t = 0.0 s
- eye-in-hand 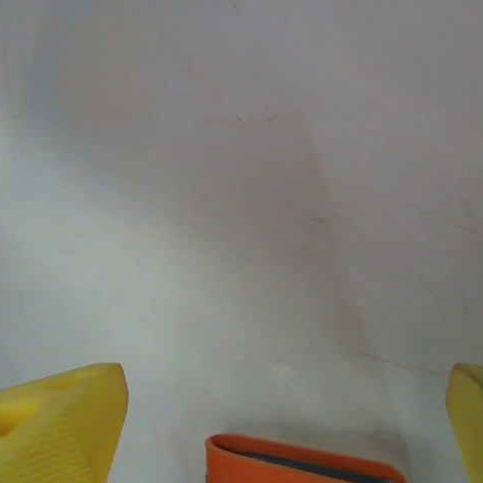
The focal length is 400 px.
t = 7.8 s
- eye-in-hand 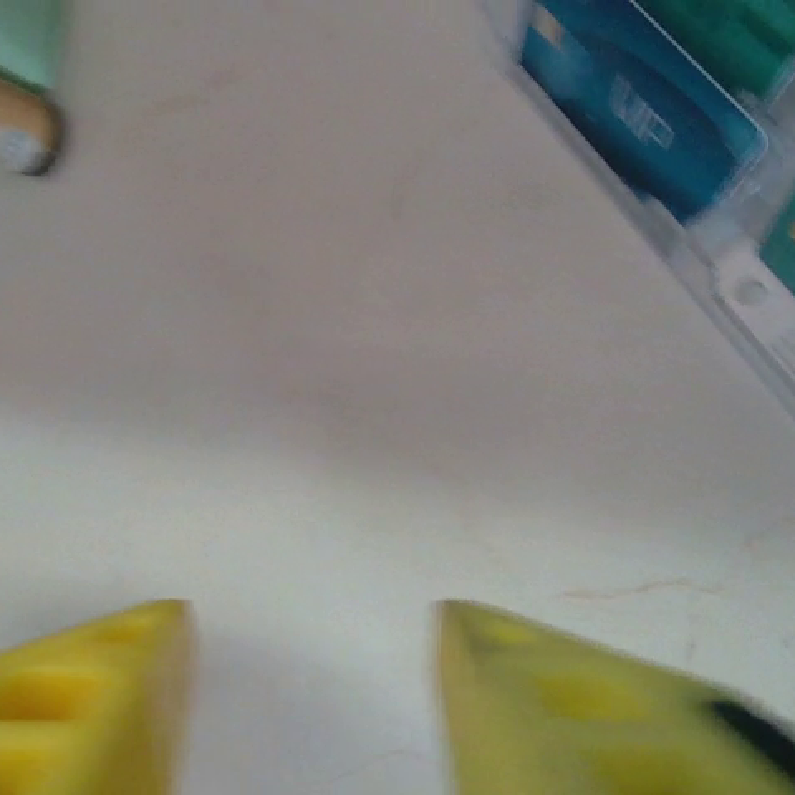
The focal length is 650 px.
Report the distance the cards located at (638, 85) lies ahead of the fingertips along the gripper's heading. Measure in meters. 0.12 m.
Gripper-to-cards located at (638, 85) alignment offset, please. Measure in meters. 0.09 m right and 0.07 m up.
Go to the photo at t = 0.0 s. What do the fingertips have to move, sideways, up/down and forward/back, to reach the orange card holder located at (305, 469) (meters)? 0.01 m right, 0.04 m down and 0.01 m forward.
